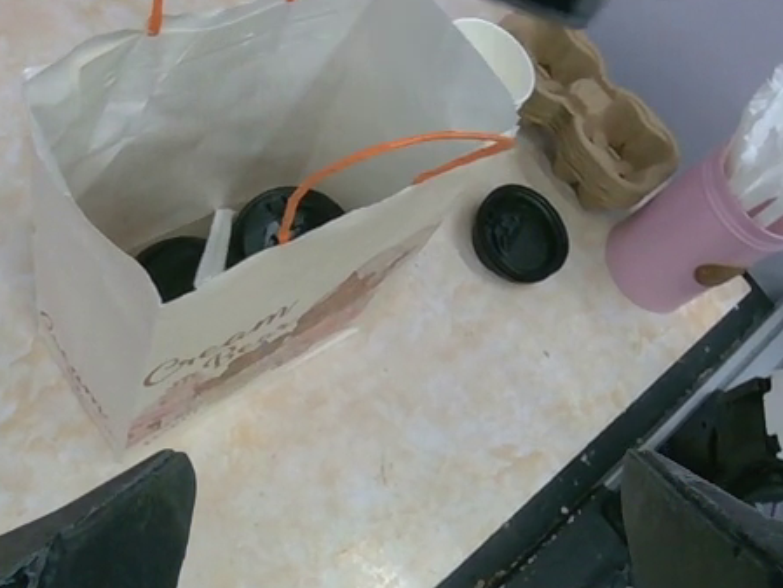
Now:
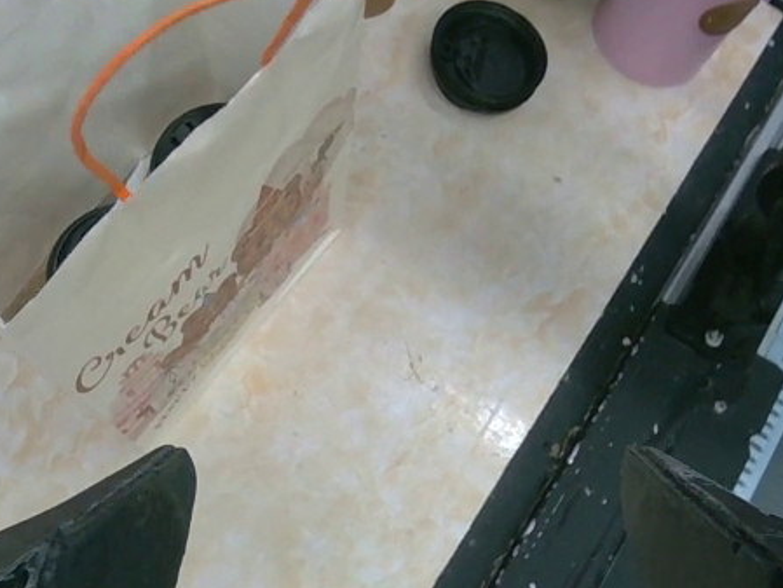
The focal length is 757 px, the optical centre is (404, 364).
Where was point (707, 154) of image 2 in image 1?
[667, 376]
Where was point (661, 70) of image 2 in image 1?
[651, 297]
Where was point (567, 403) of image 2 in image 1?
[502, 547]
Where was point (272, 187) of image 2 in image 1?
[357, 275]
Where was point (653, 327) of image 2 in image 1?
[590, 504]
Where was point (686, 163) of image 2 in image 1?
[650, 377]
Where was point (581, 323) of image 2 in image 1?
[533, 481]
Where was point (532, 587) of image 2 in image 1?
out of view
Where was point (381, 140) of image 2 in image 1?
[413, 268]
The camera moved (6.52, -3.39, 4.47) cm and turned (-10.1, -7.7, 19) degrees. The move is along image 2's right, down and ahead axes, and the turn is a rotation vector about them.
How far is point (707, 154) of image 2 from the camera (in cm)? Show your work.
In image 1: (667, 376)
Lens distortion: small
Without the rotation = (667, 376) rotated by (10.1, 7.7, -19) degrees = (759, 129)
Shift in x = 759 − 707 = 52 px
Pixels from centre = 759 − 404 = 355 px
Depth = (focal length × move right − pixels from centre × move ahead) ÷ shift = (757 × 6.52 − 355 × 4.47) ÷ 52 = (4935.64 − 1586.85) ÷ 52 = 3348.79 ÷ 52 = 64.4 cm
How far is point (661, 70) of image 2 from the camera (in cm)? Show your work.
In image 1: (651, 297)
Lens distortion: small
Without the rotation = (651, 297) rotated by (10.1, 7.7, -19) degrees = (718, 50)
Shift in x = 718 − 661 = 57 px
Pixels from centre = 718 − 404 = 314 px
Depth = (focal length × move right − pixels from centre × move ahead) ÷ shift = (757 × 6.52 − 314 × 4.47) ÷ 57 = (4935.64 − 1403.58) ÷ 57 = 3532.06 ÷ 57 = 62.0 cm
